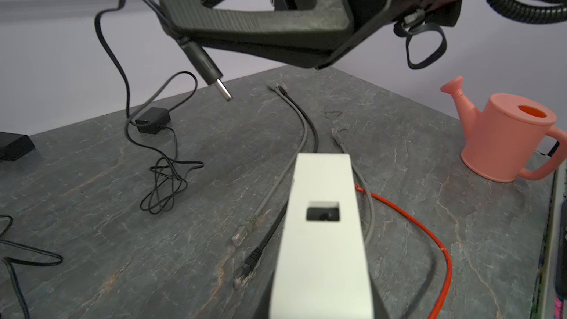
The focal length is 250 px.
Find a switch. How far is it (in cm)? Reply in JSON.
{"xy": [321, 268], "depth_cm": 6.2}
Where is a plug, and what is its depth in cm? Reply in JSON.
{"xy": [219, 84], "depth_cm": 11.7}
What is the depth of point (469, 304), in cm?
27.5
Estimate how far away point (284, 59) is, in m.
0.14
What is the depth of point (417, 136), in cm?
53.2
